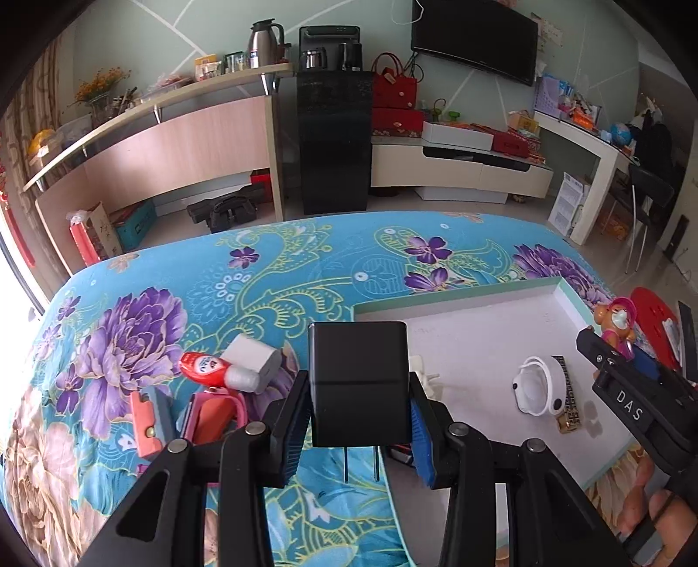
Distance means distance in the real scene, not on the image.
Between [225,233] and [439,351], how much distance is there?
1.148 ft

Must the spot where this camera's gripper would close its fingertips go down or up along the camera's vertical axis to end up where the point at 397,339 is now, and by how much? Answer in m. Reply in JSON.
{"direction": "up", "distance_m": 0.021}

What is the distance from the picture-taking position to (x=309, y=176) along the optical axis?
111.6cm

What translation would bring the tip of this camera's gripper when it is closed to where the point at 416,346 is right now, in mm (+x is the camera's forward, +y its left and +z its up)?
(117, -60, -2)

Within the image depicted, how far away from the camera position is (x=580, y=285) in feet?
1.028

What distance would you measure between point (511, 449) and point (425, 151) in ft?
4.582

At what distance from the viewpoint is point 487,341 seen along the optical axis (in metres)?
0.249

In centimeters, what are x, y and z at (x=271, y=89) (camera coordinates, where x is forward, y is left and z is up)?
(64.4, 27.9, 73.4)

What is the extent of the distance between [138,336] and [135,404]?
0.349ft

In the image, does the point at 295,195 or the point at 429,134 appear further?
the point at 295,195

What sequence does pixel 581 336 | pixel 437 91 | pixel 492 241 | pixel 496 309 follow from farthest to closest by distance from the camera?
pixel 437 91 > pixel 492 241 > pixel 496 309 > pixel 581 336

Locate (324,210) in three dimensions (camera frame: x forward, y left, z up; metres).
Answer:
(1.247, 0.144, 0.474)

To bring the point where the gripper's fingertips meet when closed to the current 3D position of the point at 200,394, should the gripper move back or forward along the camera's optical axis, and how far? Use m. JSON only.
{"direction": "forward", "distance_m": 0.038}

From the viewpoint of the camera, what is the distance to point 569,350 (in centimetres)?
23.5

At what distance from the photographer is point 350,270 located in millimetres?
317

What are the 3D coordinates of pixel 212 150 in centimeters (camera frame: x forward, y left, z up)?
(102.8, 70.5, 78.4)

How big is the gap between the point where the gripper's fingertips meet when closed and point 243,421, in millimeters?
114

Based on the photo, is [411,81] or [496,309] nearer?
[496,309]

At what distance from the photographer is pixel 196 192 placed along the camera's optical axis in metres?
1.300

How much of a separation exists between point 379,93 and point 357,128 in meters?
0.333

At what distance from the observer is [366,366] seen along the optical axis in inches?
4.12

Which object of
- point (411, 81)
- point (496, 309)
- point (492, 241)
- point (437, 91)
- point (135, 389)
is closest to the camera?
point (135, 389)

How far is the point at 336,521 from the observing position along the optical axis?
14.4 cm

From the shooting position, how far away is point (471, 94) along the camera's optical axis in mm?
1181

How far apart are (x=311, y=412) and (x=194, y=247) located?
0.366m

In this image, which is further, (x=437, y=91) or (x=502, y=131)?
(x=502, y=131)

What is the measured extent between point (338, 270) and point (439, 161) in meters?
1.197
